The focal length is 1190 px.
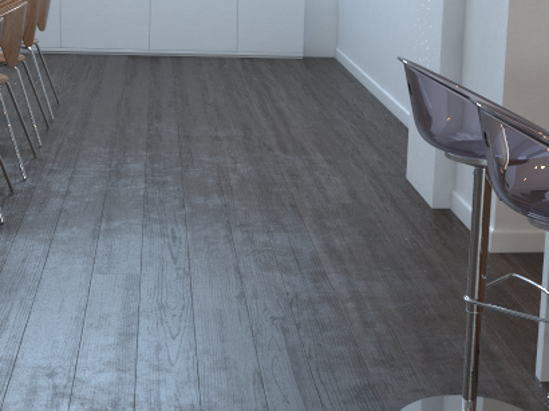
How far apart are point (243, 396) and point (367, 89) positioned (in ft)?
18.6

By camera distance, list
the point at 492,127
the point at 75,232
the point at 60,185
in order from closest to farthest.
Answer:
the point at 492,127, the point at 75,232, the point at 60,185

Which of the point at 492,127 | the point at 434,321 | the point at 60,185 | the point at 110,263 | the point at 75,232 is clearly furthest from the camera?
the point at 60,185

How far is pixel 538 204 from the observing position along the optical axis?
2.29 m

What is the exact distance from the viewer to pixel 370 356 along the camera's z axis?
376cm

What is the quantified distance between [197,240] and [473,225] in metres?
2.04

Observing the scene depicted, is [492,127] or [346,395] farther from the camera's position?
[346,395]

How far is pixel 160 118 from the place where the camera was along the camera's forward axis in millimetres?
7502

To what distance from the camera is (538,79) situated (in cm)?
470

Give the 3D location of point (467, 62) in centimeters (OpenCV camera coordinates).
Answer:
(87, -64, 524)

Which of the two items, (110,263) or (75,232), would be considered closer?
(110,263)

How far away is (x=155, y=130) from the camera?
23.4 feet

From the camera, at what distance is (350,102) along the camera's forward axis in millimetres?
8280

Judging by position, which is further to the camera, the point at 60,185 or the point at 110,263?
the point at 60,185

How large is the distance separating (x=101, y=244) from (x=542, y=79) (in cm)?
190

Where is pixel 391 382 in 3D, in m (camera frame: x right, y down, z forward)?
(0.35, 0.52, 3.57)

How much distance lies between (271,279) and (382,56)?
4.16 meters

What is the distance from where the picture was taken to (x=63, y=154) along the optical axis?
644 cm

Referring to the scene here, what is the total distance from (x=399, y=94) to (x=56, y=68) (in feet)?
9.80

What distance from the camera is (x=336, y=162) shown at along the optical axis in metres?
6.42

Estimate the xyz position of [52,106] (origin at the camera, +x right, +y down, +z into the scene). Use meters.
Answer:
(-1.42, -0.64, 7.80)

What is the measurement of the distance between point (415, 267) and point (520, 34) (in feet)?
3.34

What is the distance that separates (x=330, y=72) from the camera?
9617 mm
